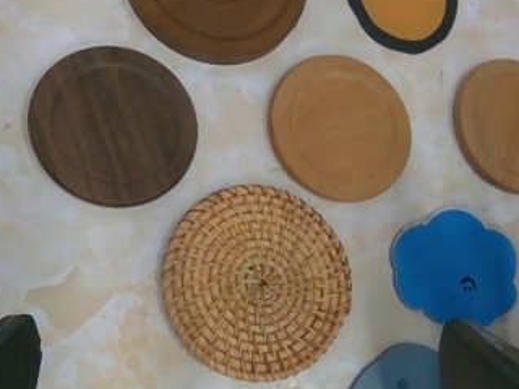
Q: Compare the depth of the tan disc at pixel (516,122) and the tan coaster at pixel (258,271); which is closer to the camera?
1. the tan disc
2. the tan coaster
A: 2. the tan coaster
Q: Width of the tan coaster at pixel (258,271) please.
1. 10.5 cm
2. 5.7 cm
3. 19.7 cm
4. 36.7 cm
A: 1. 10.5 cm
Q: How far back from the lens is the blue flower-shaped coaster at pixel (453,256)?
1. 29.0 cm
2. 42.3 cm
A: 2. 42.3 cm
